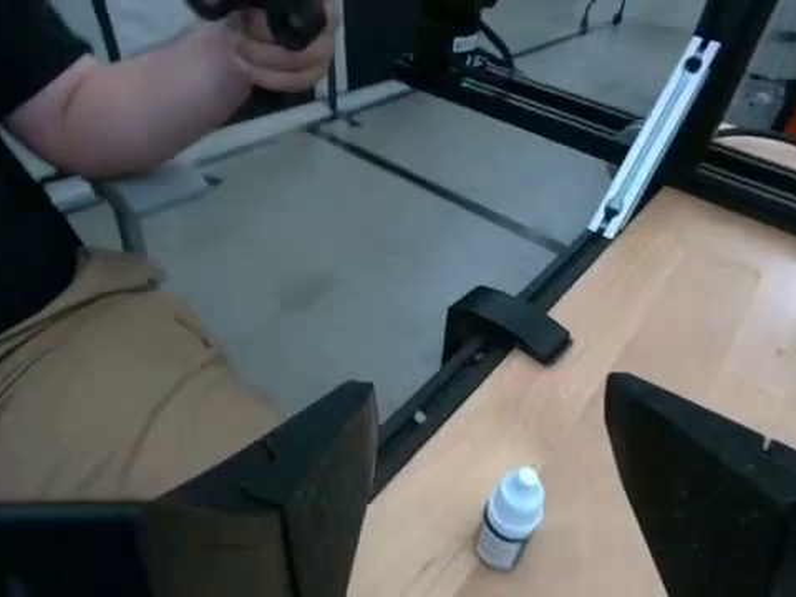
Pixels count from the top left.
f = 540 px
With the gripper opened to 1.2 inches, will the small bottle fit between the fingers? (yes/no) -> yes
